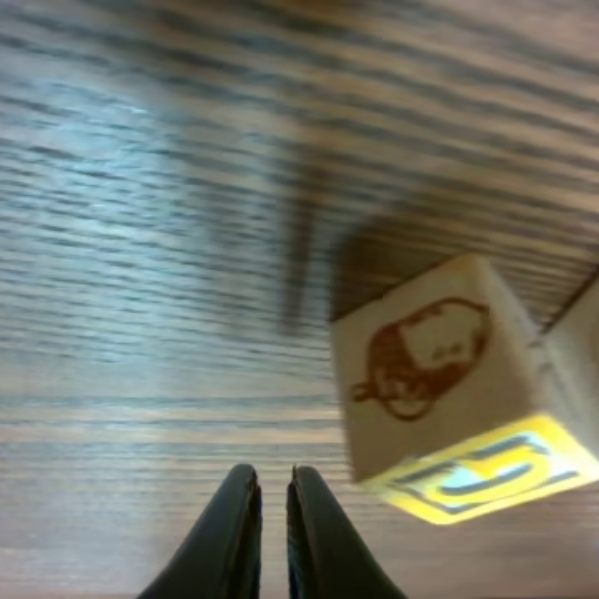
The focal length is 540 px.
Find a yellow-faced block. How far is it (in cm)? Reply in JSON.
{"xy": [460, 415], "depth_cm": 7.6}
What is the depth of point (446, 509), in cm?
8.9
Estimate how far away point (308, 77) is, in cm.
6.4
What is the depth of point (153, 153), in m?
0.07
